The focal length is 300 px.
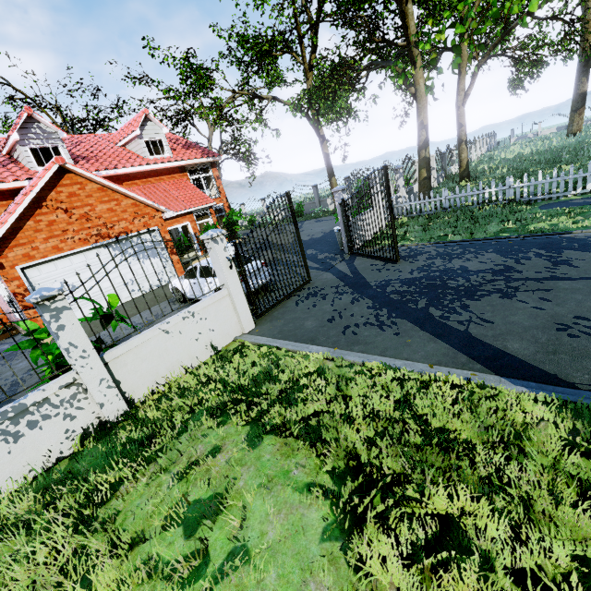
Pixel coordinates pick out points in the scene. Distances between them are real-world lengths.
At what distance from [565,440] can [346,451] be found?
2236 mm

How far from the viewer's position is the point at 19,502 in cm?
372

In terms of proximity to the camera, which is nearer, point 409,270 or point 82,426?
point 82,426

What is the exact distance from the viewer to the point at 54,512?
3.50 metres

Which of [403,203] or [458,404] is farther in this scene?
[403,203]

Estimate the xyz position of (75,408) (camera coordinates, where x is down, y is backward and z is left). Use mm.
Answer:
(1845, -4820, 3593)

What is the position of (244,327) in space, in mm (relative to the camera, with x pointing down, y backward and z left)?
(798, -7402, 1284)

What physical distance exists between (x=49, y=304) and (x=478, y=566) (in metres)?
5.89

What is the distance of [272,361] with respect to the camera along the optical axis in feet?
19.7

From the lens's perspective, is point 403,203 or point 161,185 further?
point 161,185

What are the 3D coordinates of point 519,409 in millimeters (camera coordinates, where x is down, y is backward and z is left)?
(1373, -3557, -2695)

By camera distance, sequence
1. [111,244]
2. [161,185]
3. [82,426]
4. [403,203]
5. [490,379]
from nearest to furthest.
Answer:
[490,379], [82,426], [111,244], [403,203], [161,185]

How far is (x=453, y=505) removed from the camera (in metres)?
2.71

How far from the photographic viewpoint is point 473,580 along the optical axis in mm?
2084

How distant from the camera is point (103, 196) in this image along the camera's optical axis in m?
11.7

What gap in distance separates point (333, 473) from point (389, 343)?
2.78 m

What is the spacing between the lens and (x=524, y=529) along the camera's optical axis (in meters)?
2.46

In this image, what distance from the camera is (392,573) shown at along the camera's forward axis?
7.96 feet

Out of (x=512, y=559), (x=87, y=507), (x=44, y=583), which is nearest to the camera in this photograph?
(x=512, y=559)

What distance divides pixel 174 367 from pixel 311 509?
424 centimetres

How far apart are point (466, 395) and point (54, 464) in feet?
20.2

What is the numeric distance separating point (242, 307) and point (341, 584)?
18.5 feet

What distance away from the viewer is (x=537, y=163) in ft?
59.3
